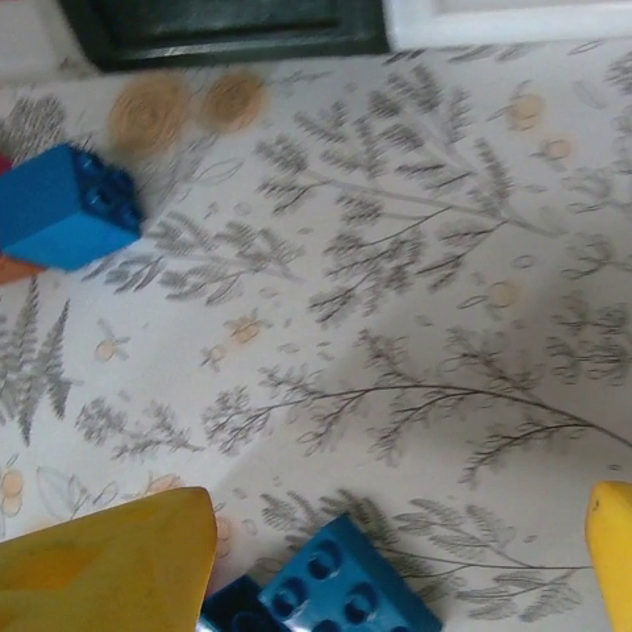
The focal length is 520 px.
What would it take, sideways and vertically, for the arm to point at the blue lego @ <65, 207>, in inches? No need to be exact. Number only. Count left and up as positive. [+5, +1]
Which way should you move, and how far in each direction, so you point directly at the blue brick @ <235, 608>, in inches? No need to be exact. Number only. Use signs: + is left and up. [+2, -3]
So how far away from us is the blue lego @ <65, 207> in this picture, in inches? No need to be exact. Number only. 7
